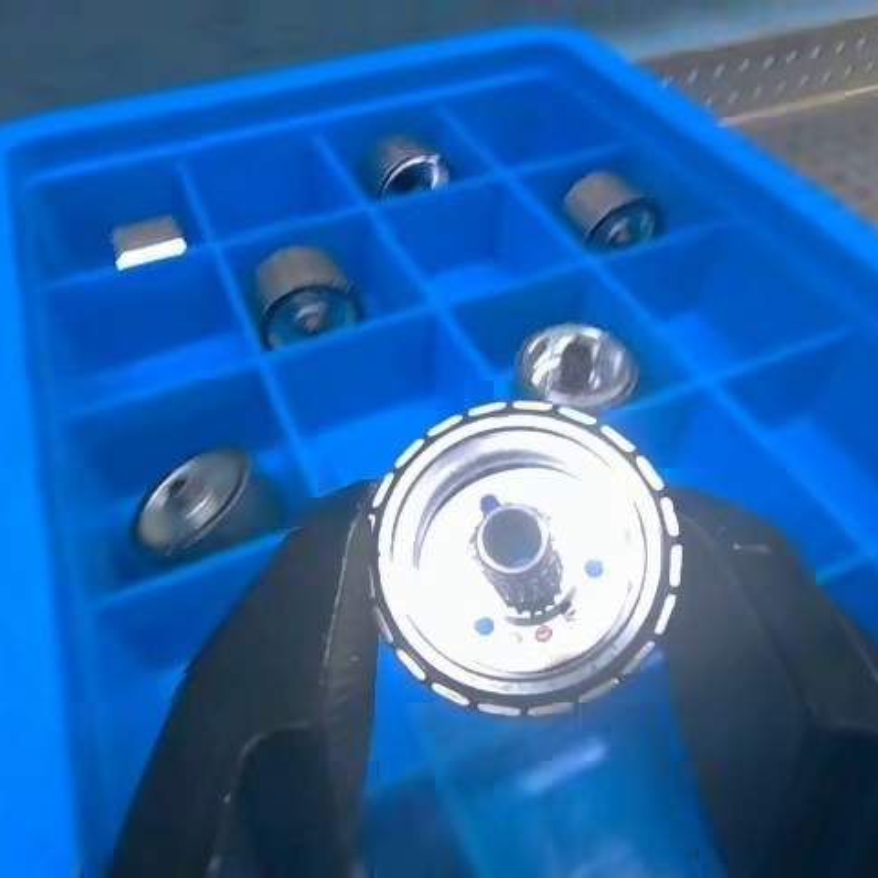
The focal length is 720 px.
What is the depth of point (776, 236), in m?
0.215
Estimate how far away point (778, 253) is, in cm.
21.4
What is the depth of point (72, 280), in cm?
20.9
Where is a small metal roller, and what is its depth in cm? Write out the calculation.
Position in the image: (308, 297)
Edges: (260, 305), (345, 277)
Span in pixels = √((345 - 260)² + (305 - 277)²) = 89 px
Actual span ≈ 2.7 cm
Distance from the camera = focal length · actual span / span in pixels = 720 · 2.7 / 89 = 21.8 cm
